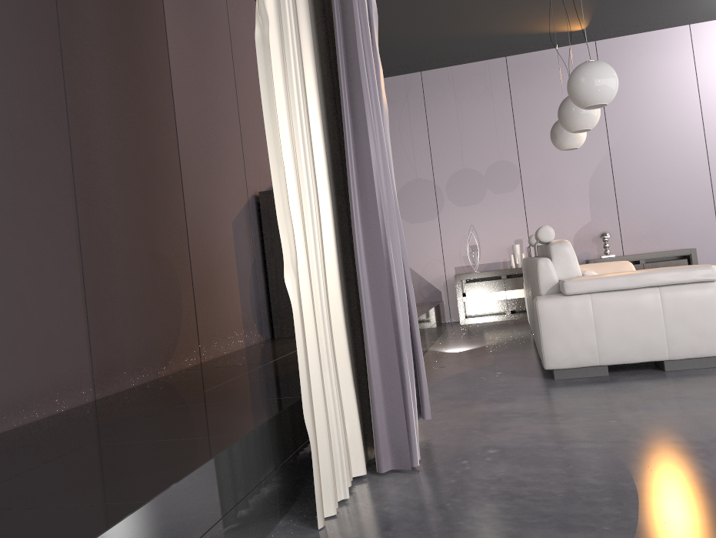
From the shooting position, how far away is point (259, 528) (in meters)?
1.89

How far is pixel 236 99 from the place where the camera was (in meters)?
4.84

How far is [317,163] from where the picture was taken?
7.72ft

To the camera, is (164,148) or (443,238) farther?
(443,238)

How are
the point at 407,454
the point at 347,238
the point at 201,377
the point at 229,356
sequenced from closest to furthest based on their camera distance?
the point at 407,454 < the point at 347,238 < the point at 201,377 < the point at 229,356

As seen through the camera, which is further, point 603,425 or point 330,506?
point 603,425

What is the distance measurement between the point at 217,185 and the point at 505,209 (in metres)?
4.38

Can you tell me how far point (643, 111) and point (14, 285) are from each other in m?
6.94

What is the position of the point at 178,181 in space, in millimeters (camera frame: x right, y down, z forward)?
(-1011, -495, 3836)

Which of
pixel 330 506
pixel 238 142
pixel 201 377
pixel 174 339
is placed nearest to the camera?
pixel 330 506

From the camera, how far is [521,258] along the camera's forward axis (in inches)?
298

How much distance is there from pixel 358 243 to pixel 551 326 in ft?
5.72

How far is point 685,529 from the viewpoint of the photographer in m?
1.65

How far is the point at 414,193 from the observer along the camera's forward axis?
26.5 feet

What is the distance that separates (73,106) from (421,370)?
6.18 feet

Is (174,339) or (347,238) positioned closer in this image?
(347,238)

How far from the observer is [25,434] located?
2.28m

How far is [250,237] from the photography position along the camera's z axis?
4810mm

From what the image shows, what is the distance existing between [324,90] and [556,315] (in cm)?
190

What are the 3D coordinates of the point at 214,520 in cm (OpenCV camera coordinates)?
(-34, 59, 164)

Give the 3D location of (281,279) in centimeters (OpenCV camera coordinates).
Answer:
(-56, 8, 494)

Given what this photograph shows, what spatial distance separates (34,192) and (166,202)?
1.05m

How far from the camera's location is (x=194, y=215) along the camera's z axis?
398cm
